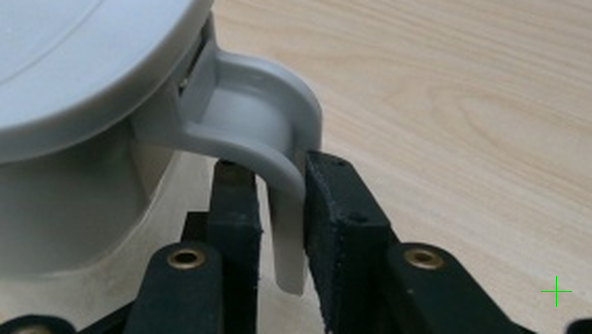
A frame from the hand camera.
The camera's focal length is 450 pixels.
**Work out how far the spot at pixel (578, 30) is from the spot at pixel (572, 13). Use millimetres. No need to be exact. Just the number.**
14

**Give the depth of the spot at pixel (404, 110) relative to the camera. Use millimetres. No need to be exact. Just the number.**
210

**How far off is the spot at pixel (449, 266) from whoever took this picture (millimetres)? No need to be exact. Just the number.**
72

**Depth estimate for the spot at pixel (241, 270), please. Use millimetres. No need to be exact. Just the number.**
76

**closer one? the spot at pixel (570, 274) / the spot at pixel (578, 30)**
spot at pixel (570, 274)

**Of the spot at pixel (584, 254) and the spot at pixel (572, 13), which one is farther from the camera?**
spot at pixel (572, 13)

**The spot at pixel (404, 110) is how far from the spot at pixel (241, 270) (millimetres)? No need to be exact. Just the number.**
151

